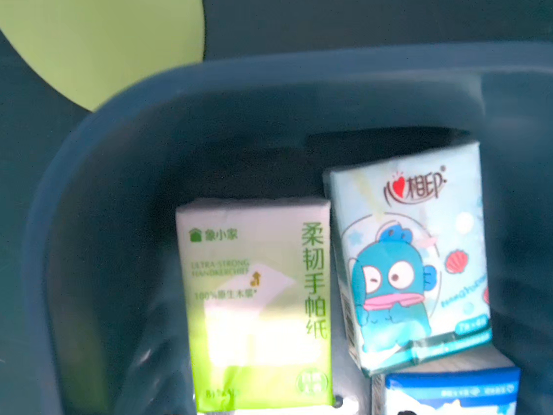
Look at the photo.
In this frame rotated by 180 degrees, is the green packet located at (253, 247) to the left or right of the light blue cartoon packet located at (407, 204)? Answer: Right.
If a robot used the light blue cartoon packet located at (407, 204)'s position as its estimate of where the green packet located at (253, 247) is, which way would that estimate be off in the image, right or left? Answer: Right.
